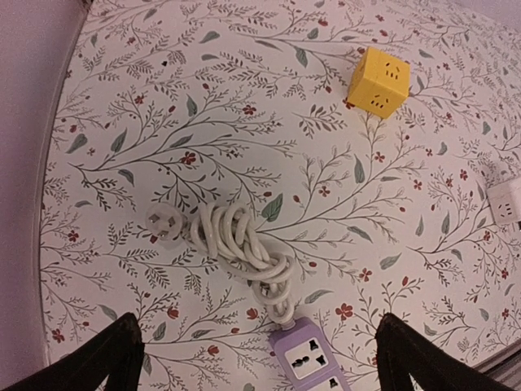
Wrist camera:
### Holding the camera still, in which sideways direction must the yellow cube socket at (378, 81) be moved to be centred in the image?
Left

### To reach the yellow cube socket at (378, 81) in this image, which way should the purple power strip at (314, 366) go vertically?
Up

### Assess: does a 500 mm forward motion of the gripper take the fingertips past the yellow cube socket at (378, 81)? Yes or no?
Yes

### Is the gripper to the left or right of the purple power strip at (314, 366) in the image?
Left

